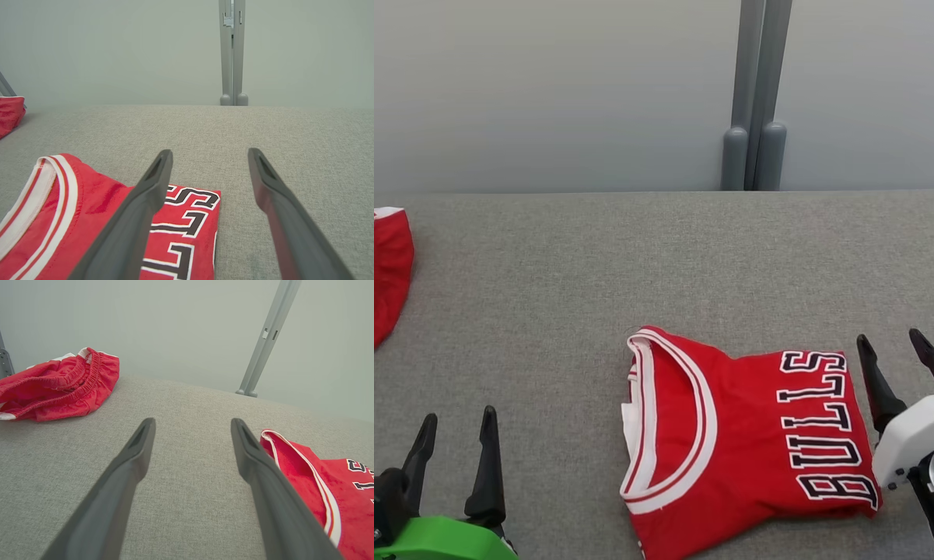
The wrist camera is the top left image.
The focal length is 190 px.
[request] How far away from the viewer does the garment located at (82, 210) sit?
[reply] 0.183 meters
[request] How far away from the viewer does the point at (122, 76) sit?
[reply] 0.723 meters
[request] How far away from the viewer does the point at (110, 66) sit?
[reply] 0.710 meters
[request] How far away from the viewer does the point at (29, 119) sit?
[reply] 0.446 meters
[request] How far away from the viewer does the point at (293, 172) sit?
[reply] 0.214 meters
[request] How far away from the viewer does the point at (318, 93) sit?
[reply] 0.602 meters
